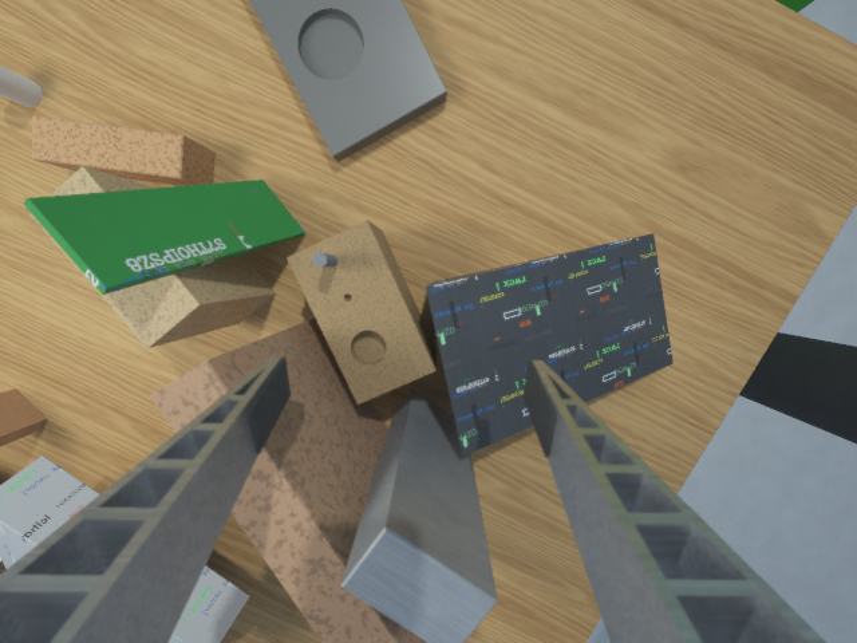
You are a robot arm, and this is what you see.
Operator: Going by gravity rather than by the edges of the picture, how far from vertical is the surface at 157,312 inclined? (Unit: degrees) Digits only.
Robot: 90
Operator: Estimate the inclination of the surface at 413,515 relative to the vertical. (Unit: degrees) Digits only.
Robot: 0
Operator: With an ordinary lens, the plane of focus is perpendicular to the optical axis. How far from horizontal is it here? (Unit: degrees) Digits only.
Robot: 7
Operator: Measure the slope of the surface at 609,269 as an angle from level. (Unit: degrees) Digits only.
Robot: 26
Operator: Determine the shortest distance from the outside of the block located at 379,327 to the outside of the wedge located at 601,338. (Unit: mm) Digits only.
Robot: 5
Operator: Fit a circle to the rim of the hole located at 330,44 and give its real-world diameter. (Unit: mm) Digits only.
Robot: 43
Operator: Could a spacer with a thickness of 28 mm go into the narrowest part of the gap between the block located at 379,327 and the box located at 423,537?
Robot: no
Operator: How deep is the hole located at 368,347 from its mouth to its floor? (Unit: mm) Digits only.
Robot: 9
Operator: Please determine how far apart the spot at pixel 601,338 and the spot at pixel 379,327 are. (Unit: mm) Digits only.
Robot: 147
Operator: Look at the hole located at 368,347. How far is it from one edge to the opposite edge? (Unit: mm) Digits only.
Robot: 21
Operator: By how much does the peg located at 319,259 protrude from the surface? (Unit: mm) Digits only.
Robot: 24
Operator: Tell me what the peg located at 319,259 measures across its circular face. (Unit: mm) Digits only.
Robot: 7
